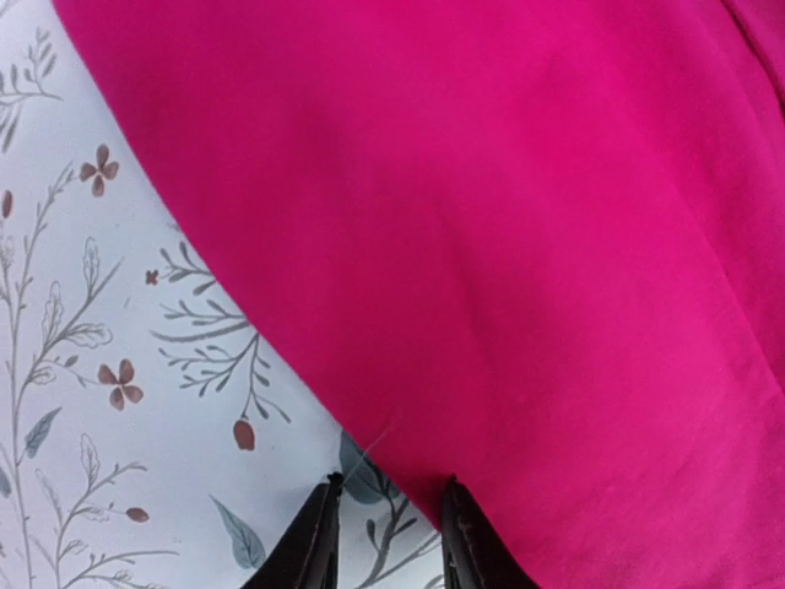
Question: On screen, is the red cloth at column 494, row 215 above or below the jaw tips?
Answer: The red cloth at column 494, row 215 appears above the jaw tips in the picture.

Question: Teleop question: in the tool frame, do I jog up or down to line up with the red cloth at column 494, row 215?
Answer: The gripper should go up.

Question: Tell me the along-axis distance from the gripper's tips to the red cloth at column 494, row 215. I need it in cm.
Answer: 2.1 cm ahead.

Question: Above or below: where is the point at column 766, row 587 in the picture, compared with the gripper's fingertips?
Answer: In the picture, the point at column 766, row 587 is below the gripper's fingertips.

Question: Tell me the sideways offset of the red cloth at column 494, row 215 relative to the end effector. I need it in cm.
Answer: Should be 2.2 cm to the right.

